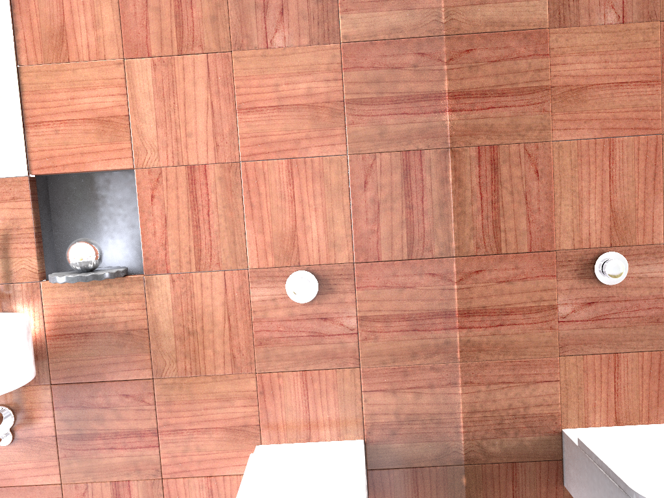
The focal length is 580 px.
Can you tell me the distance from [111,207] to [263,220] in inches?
20.3

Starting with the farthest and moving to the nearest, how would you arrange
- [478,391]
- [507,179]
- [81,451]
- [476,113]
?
[81,451] > [478,391] > [476,113] > [507,179]

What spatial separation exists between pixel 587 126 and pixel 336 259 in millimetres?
1037

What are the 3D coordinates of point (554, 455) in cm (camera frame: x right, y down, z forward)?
(36, 33, 93)

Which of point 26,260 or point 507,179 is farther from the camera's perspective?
point 26,260

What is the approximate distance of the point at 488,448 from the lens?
140 cm

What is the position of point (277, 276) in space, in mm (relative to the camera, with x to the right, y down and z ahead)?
(-161, 82, 1713)

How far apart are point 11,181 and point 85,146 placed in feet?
0.81

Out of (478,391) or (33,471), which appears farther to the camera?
(33,471)

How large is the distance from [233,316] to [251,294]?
0.09 m

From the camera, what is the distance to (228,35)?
1662mm

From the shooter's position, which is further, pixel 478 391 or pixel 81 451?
pixel 81 451

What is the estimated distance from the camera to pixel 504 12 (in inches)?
41.6

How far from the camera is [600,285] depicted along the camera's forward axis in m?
0.72

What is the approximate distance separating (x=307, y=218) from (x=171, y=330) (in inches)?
21.1

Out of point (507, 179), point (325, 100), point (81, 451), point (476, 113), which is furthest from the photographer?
point (81, 451)

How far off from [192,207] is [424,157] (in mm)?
696

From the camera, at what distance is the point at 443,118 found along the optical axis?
1657mm

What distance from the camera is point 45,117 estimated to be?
1.69m

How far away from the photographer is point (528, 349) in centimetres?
103

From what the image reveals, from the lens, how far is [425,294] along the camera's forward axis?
1.70 m

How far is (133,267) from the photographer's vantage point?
6.04ft

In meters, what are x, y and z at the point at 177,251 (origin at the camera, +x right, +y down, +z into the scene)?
(-0.46, 0.01, 1.72)
